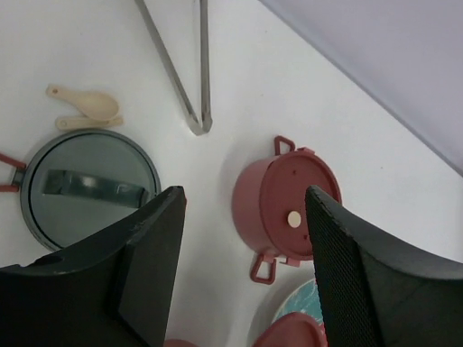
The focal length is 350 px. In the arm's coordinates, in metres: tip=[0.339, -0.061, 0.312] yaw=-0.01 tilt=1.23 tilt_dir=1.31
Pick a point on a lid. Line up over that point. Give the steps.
Lid: pixel (296, 170)
Spot straight below the gripper: (90, 226)
Gap right in the image ≈ 0.242 m
Gap up in the image ≈ 0.080 m
Image right, in the arm's axes = (cos(yaw), sin(yaw)) = (cos(-0.01), sin(-0.01)) = (1.000, -0.010)
Image up, in the arm's axes = (-sin(yaw), cos(yaw)) = (0.010, 1.000)
Move = gap right × image right + gap up × image up = 0.242 × (1.000, -0.010) + 0.080 × (0.010, 1.000) = (0.243, 0.078) m
Goal = tip + move = (0.339, -0.061) + (0.243, 0.078) = (0.582, 0.017) m
Distance to move = √(0.243² + 0.078²) = 0.255 m
Lined up before moving (within 0.02 m)? 0.255 ≥ 0.02, so no
